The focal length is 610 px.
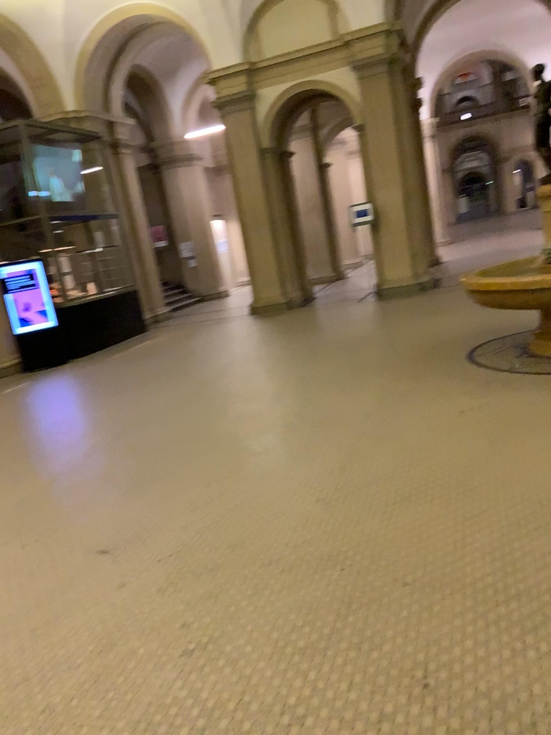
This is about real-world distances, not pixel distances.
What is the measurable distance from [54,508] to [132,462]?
0.74 metres

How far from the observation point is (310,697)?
1.96 meters

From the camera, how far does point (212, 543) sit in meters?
3.09

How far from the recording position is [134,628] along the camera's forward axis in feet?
8.16

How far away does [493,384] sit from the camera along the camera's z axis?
190 inches

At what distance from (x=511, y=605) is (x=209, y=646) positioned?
112 cm

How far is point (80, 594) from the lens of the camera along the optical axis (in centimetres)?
283

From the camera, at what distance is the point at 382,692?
1.93m

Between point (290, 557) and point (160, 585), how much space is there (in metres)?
0.60

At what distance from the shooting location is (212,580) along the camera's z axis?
274cm

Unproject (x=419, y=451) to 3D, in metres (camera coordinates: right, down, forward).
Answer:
(0.91, 0.57, 3.83)

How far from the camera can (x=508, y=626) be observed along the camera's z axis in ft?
6.94

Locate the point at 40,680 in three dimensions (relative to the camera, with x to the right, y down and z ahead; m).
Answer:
(-0.87, 1.20, 2.28)

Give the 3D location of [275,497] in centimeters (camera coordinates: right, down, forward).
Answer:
(1, 79, 353)

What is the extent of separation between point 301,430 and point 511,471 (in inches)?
66.2

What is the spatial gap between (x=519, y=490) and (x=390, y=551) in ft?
2.70

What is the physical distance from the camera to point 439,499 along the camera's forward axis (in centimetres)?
313
